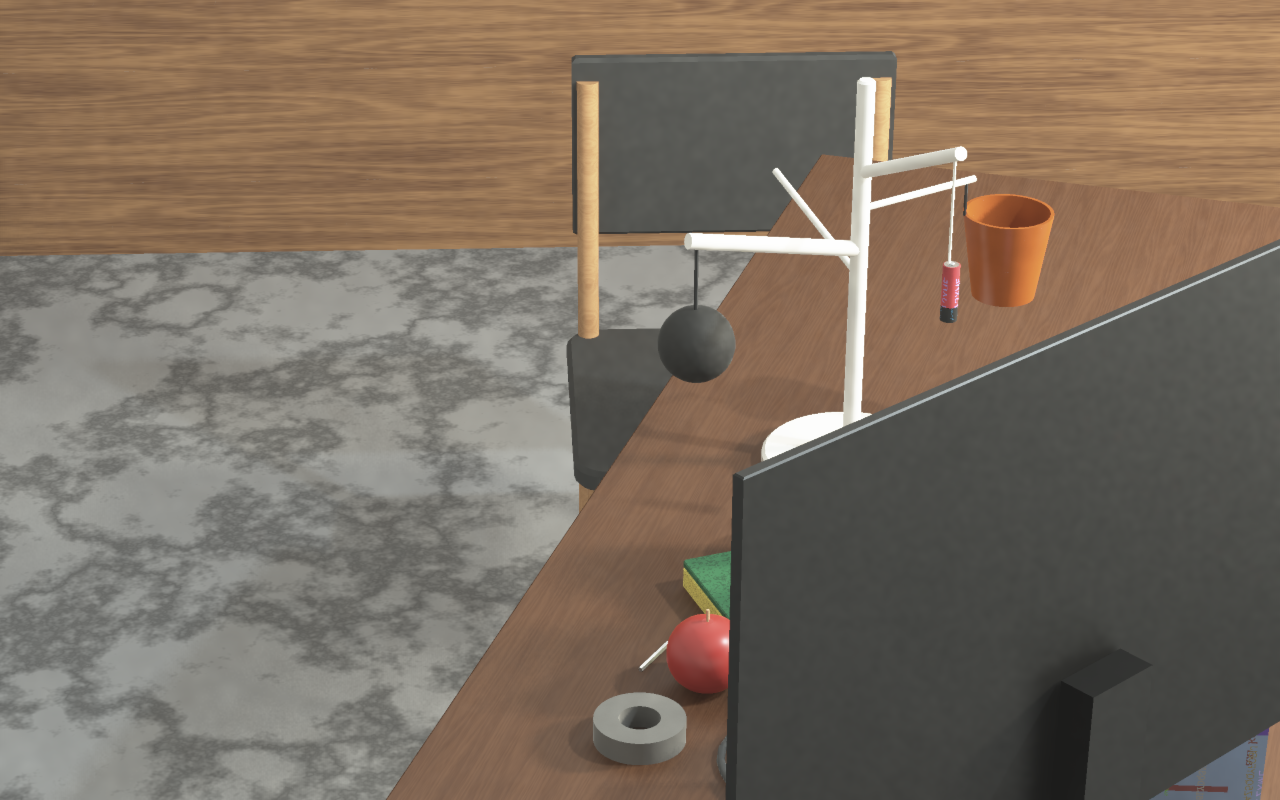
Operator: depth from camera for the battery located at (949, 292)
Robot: 2.3 meters
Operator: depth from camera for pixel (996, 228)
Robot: 2.4 meters
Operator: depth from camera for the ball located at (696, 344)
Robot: 2.3 meters
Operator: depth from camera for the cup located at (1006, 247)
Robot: 2.4 meters
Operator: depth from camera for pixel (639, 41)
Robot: 5.0 meters
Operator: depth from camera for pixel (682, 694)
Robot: 2.2 meters
